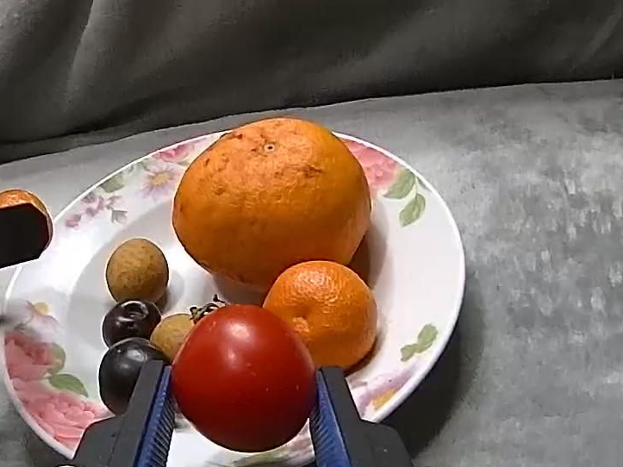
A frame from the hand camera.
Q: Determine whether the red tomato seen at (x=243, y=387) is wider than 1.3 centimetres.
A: Yes.
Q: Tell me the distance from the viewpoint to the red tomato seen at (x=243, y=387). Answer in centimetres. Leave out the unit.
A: 10.3
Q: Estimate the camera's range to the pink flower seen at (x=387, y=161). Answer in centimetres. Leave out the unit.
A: 21.8
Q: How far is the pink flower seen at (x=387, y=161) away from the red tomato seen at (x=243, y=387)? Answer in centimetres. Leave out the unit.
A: 14.5
